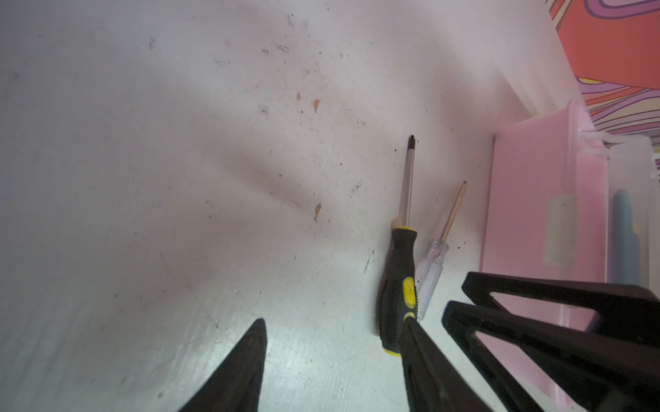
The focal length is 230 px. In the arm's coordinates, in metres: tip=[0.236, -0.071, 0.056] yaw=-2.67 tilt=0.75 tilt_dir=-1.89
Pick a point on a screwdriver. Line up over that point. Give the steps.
Screwdriver: pixel (397, 305)
Where the gripper would land: (282, 298)
Error right in the image ~ 0.074 m
Error up in the image ~ -0.013 m
Image right, in the arm's axes = (cos(yaw), sin(yaw)) = (cos(-2.67), sin(-2.67)) = (-0.891, -0.454)
Image up, in the arm's axes = (-sin(yaw), cos(yaw)) = (0.454, -0.891)
Move = error right * image right + error up * image up = 0.074 * (-0.891, -0.454) + (-0.013) * (0.454, -0.891) = (-0.072, -0.022) m
Goal = tip + move = (0.236, -0.071) + (-0.072, -0.022) = (0.164, -0.093) m
Length of the move = sqrt((-0.072)**2 + (-0.022)**2) = 0.075 m
Lined up to begin with (within 0.02 m)? 0.075 >= 0.02, so no
